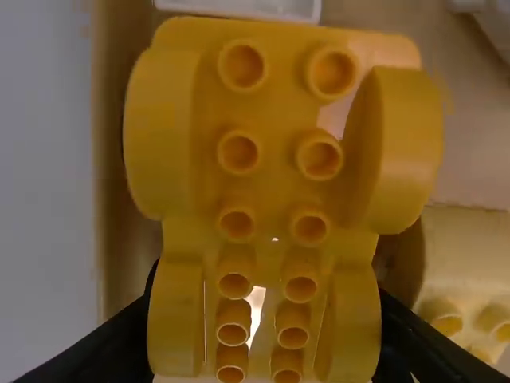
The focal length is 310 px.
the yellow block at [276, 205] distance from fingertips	1.6 in.
